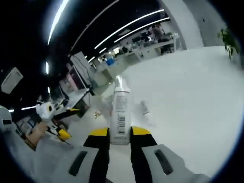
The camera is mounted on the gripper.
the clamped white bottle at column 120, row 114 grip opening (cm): 2.7
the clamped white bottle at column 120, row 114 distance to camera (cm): 11.2
